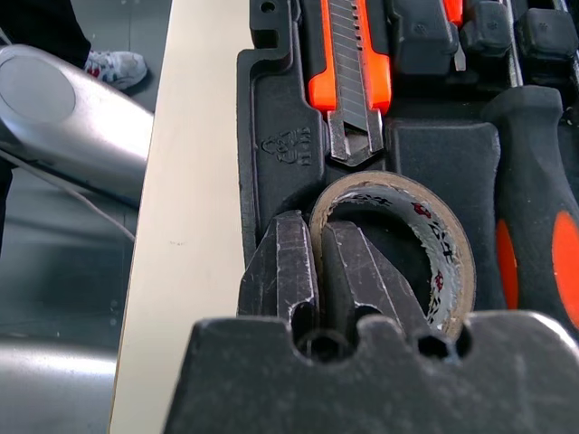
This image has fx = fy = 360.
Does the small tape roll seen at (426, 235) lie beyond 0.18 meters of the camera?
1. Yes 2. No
2
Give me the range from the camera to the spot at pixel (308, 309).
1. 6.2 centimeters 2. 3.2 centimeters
1
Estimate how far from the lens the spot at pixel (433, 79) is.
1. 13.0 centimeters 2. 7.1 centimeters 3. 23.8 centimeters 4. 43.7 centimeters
1
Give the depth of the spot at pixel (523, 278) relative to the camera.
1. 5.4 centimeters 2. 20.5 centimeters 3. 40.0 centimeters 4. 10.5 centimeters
4
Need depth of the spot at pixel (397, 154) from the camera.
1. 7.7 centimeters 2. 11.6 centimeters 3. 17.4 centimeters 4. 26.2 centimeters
2
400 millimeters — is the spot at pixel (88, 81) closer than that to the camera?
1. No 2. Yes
2
